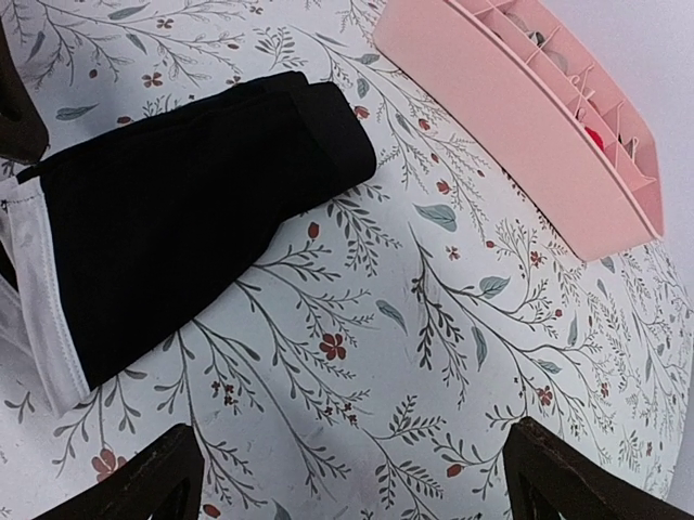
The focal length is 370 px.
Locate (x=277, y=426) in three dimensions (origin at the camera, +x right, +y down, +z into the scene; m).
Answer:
(-0.033, 0.078, 0.155)

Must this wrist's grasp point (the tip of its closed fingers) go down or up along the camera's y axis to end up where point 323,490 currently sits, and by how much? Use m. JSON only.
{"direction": "down", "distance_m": 0.059}

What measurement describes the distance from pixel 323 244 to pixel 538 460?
0.148 m

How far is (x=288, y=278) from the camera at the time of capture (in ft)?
0.600

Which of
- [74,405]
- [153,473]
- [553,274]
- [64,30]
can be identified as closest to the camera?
[153,473]

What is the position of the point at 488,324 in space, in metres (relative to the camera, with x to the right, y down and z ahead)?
(0.090, 0.043, 0.224)

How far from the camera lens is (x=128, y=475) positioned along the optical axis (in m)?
0.062

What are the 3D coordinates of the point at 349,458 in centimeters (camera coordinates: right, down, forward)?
(0.0, 9.8, 16.2)

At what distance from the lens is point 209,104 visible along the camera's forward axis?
7.08 inches

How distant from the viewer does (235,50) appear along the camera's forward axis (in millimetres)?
222

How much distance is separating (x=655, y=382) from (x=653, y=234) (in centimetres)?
21.0

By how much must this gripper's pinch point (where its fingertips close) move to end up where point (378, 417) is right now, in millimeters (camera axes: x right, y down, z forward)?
(14, 29, 82)

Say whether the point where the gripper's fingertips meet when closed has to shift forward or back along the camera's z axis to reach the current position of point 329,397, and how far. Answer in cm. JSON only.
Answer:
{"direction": "forward", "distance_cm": 7.6}

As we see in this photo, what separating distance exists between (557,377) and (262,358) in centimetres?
21.2

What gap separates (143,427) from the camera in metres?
0.132

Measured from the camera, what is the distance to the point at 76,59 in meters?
0.172

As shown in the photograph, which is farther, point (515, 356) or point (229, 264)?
point (515, 356)

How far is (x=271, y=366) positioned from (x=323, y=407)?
3.2 centimetres

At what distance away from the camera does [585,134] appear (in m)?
0.209

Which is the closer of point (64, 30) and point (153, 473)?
point (153, 473)

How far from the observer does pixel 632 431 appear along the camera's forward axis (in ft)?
0.841

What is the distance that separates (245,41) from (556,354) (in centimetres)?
32.6

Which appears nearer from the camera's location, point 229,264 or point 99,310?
point 99,310

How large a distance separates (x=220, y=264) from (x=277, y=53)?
0.550 ft

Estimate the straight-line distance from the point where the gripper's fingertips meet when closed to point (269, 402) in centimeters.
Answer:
7.6

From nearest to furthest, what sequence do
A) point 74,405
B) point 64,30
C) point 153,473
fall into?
point 153,473 → point 74,405 → point 64,30

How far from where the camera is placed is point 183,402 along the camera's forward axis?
0.143 metres
